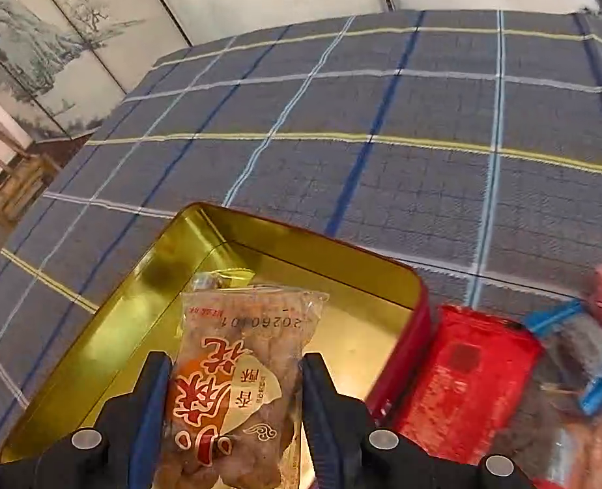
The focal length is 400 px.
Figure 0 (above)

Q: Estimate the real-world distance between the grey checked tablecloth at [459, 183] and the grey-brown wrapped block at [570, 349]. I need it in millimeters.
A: 142
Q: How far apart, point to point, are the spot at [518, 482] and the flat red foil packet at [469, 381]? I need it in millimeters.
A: 119
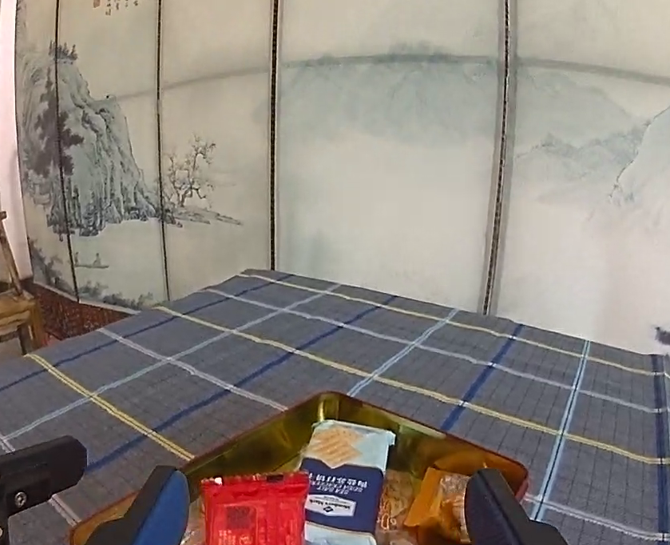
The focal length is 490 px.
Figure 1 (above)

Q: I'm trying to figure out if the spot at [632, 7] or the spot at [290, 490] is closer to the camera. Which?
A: spot at [290, 490]
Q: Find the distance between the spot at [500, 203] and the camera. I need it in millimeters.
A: 830
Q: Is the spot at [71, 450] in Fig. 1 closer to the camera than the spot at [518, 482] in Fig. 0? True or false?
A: False
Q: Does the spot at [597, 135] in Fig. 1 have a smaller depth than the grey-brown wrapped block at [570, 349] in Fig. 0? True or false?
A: False
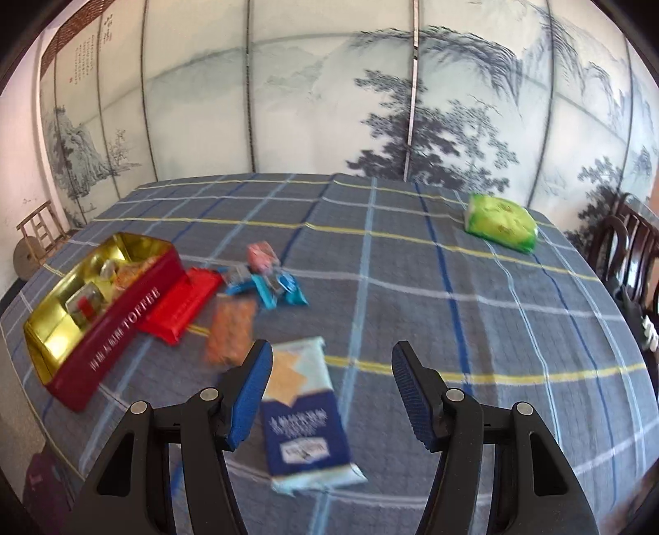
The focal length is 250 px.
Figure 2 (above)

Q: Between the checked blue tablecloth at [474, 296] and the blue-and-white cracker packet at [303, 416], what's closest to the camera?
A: blue-and-white cracker packet
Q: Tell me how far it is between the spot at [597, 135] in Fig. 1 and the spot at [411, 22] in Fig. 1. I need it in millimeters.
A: 392
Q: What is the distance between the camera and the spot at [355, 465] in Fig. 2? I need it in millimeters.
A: 131
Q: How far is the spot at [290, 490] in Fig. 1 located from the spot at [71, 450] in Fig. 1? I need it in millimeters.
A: 143
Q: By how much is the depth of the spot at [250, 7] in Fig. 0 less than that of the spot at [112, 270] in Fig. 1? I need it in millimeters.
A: 860
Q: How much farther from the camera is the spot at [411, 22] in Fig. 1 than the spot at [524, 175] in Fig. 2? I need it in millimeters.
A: 215
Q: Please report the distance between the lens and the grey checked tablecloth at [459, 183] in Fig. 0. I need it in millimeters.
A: 266
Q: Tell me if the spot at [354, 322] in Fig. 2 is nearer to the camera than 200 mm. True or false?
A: False
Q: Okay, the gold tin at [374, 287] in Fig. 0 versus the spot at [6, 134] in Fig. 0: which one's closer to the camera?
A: gold tin at [374, 287] in Fig. 0
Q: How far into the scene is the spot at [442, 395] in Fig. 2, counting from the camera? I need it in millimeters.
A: 71
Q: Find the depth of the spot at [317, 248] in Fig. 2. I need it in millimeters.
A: 341
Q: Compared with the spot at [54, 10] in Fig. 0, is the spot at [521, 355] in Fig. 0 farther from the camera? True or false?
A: False
